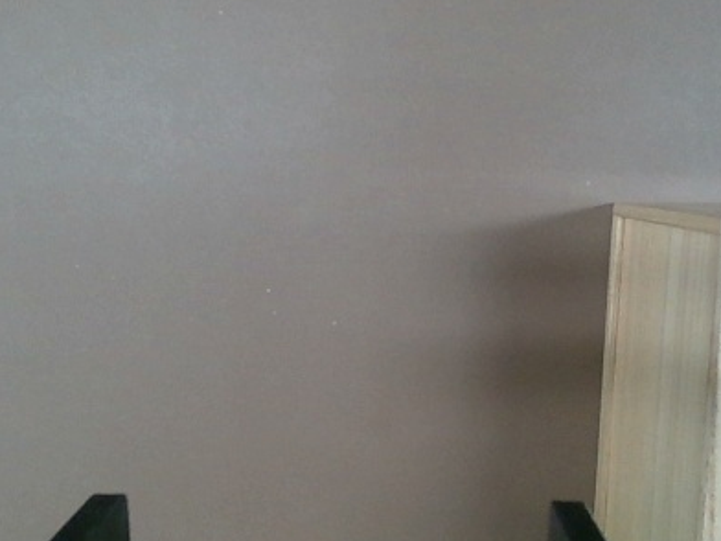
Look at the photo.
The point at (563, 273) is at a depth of 25.4 inches.
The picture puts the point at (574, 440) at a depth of 26.2 inches.
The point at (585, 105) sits 24.6 inches from the camera.
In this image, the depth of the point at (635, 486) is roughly 22.7 inches.
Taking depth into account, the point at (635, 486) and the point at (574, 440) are 3.7 inches apart.
